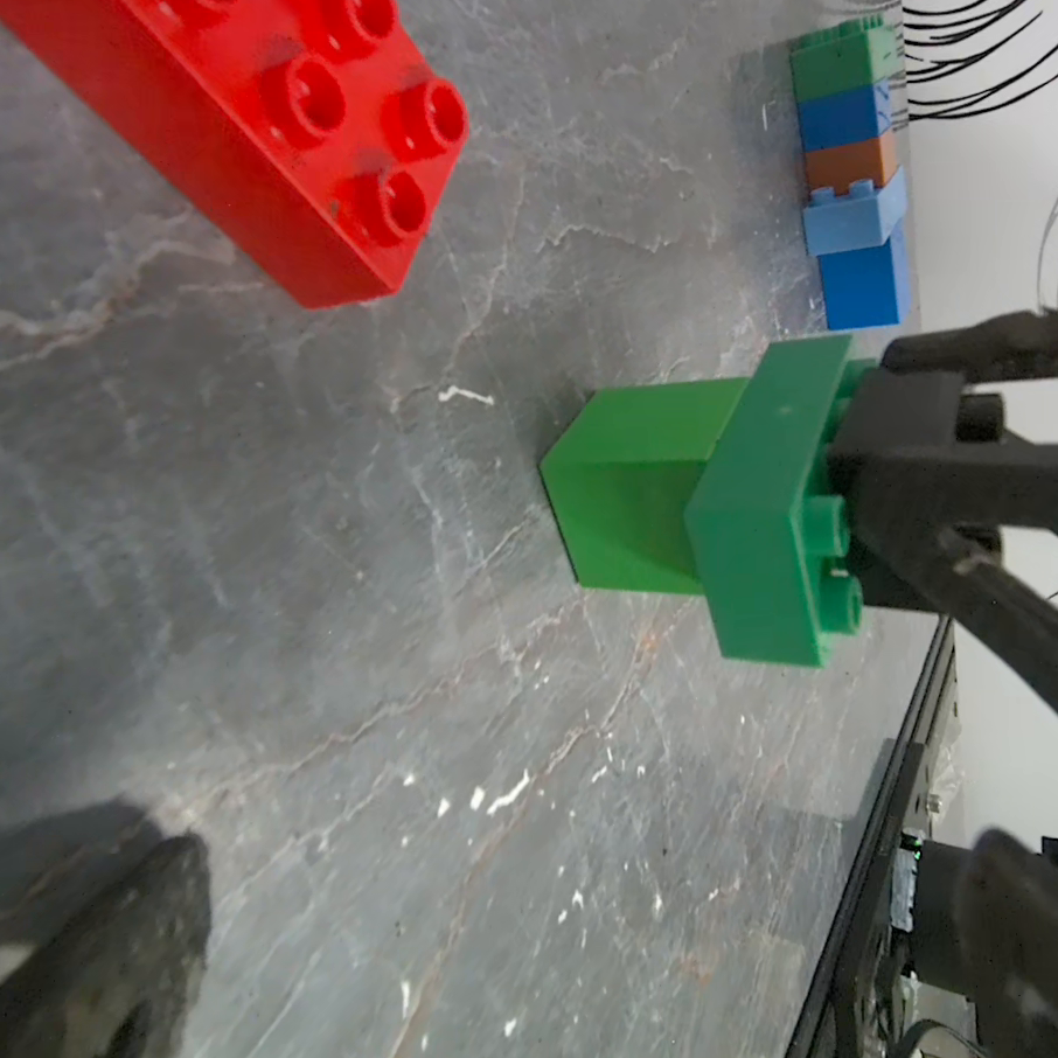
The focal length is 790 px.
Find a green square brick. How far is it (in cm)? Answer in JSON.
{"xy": [621, 470], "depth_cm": 15.7}
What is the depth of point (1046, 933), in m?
0.078
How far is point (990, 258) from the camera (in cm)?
61.8
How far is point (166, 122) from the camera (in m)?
0.090
